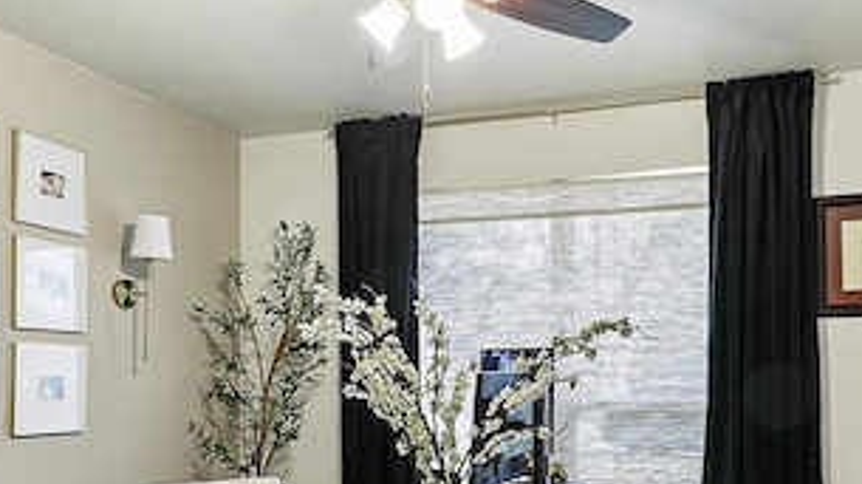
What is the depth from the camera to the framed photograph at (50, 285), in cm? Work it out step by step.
Opposite edges: (49, 241), (49, 333)
Physical size across the line of sight ≈ 35.5 cm
Apparent size = 333 - 241 = 92 px
Focal length ≈ 870 px
Distance from the camera = focal length * physical size / apparent size = 870 * 35.5 / 92 = 335.7 cm
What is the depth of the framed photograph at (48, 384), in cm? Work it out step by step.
Opposite edges: (47, 342), (47, 437)
Physical size across the line of sight ≈ 36.4 cm
Apparent size = 437 - 342 = 95 px
Distance from the camera = focal length * physical size / apparent size = 870 * 36.4 / 95 = 333.3 cm
